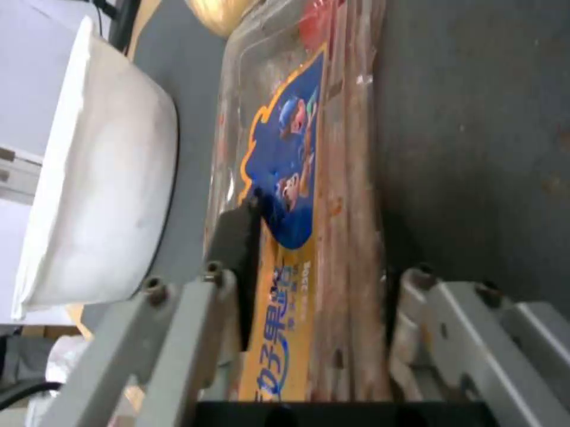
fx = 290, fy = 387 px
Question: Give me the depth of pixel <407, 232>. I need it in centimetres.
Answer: 10.9 cm

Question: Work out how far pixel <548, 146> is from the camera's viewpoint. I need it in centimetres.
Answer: 8.6 cm

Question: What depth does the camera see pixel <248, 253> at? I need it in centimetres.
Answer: 9.7 cm

